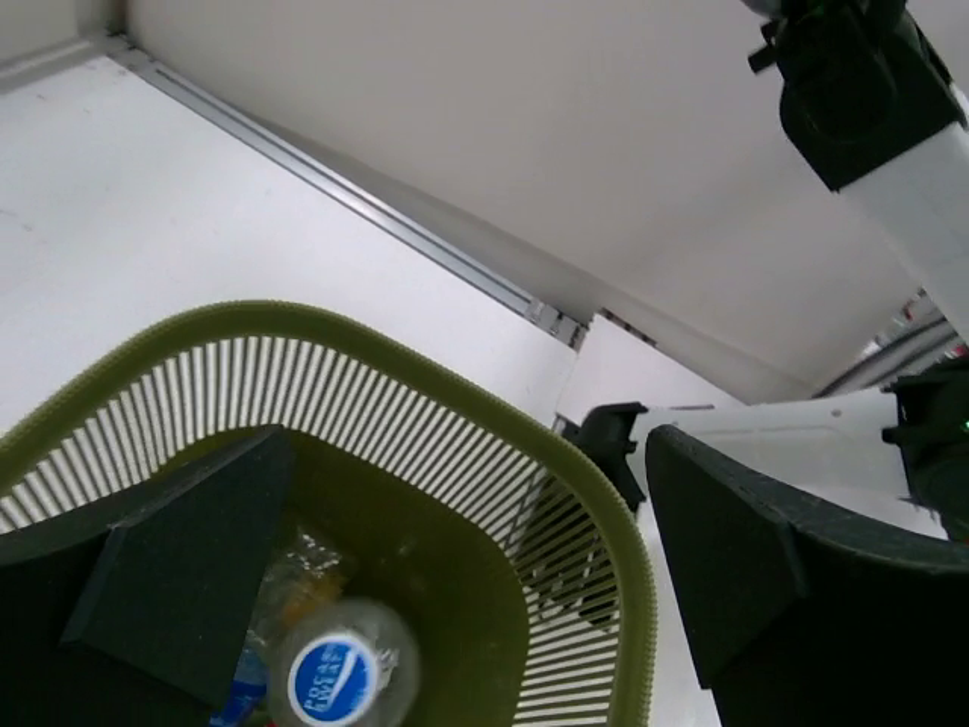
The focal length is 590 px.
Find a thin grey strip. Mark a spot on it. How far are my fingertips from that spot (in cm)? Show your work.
Where the fingertips would meet: at (465, 436), depth ≈ 14.9 cm
Thin grey strip: at (297, 162), depth ≈ 75.7 cm
Ahead = object depth - fingertip depth = 75.7 - 14.9 = 60.8 cm
Right of the fingertips ≈ -24.0 cm
Down from the fingertips ≈ -28.5 cm
Total distance = sqrt(ahead^2 + right^2 + down^2) = sqrt(60.8^2 + (-24.0)^2 + (-28.5)^2) = 71.3 cm
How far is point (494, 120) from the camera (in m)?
0.698
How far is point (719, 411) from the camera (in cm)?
46.3
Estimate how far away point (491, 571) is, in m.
0.363
